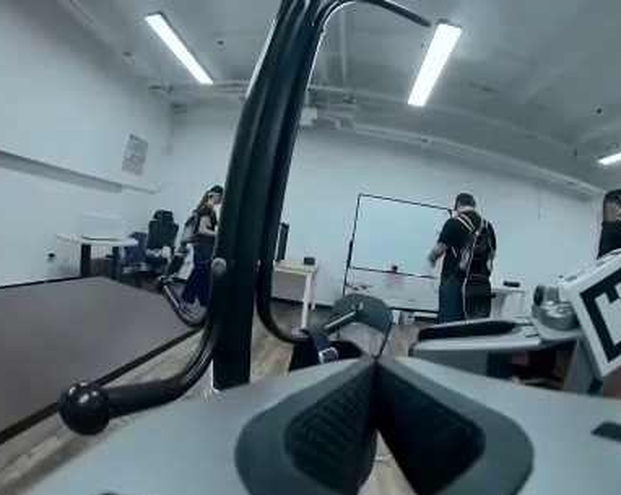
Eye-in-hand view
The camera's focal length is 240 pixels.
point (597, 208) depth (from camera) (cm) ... 273
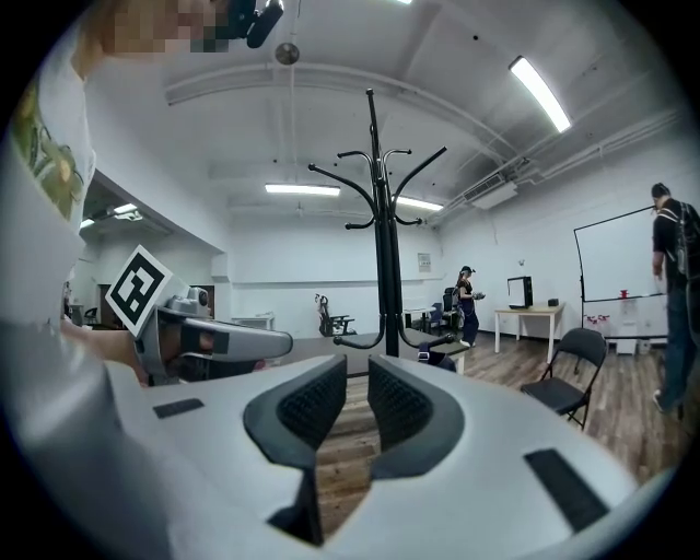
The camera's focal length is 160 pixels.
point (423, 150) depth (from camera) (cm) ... 238
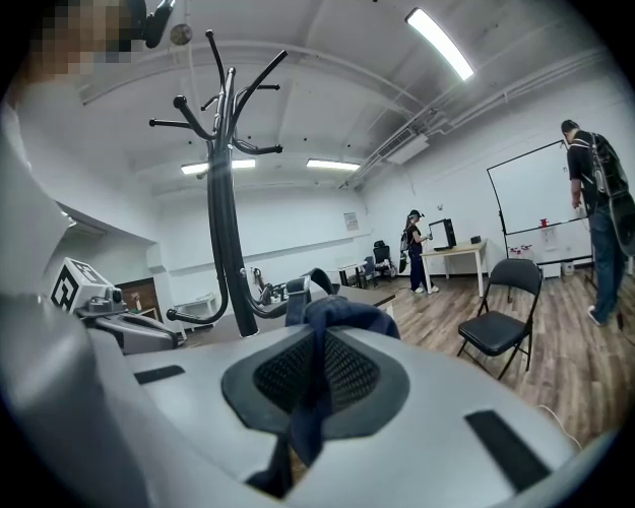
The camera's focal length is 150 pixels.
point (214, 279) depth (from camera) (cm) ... 312
